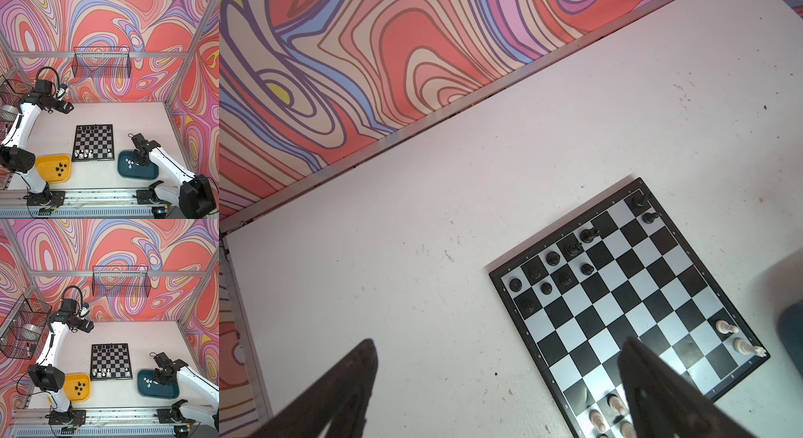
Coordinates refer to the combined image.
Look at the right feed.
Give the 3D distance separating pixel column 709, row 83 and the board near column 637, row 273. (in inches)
Best guess: 14.4 inches.
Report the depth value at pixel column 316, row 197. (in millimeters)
About 392 millimeters from the camera.
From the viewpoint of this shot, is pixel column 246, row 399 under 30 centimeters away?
No
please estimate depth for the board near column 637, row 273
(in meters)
Depth: 0.374 meters.
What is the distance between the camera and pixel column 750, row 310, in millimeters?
Looks like 387 millimeters.
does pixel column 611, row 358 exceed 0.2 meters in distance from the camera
Yes
